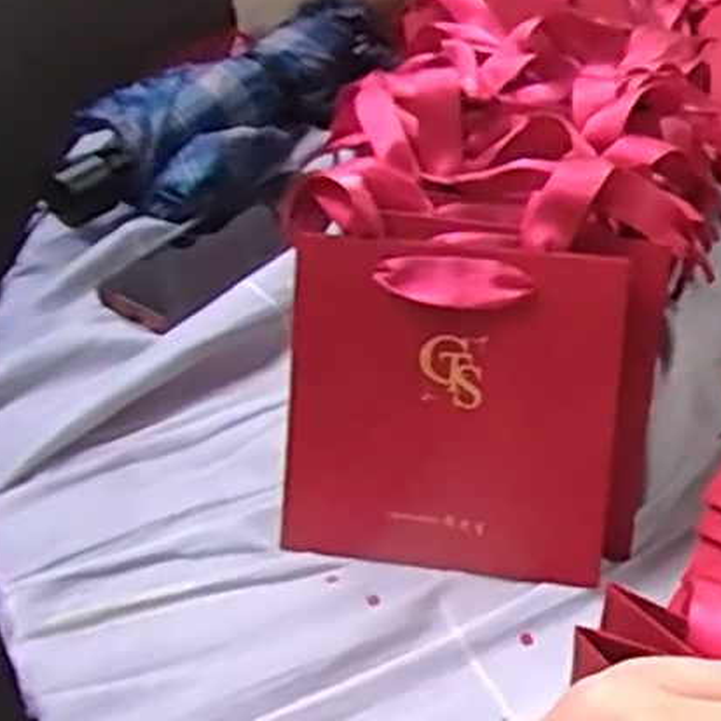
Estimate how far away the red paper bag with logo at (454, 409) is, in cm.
43.0
